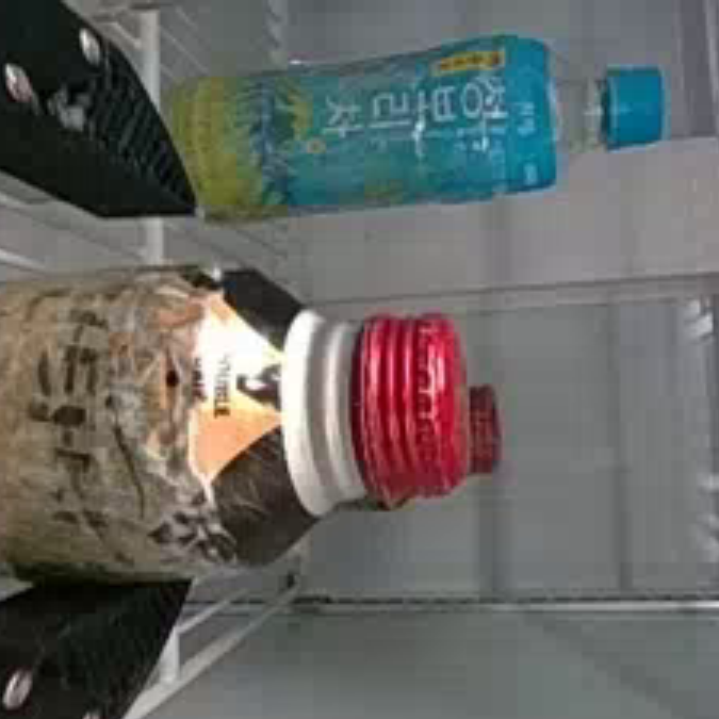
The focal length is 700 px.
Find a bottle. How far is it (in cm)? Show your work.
Pixel: (448, 123)
Endpoints: (408, 55), (429, 200)
Size in the image = √((429 − 408)² + (200 − 55)²) = 147 px
Physical size ≈ 5.8 cm
Depth = focal length × physical size / size in the image = 700 × 5.8 / 147 = 27.6 cm
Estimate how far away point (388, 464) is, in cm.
13.1
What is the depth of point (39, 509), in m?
0.12
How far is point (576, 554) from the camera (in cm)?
43.8
